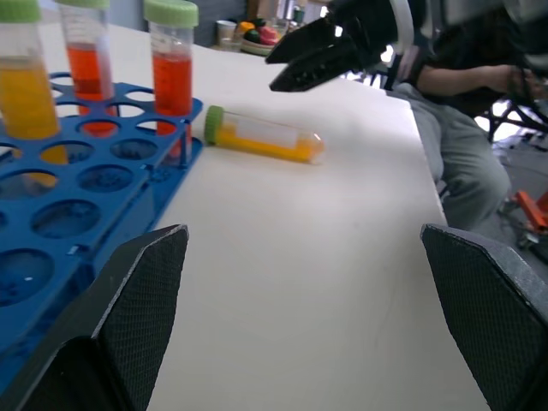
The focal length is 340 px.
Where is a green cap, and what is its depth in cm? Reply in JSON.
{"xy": [174, 13], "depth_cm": 22.9}
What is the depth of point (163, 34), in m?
0.235
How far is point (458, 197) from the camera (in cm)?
98.1
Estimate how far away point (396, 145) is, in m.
0.401
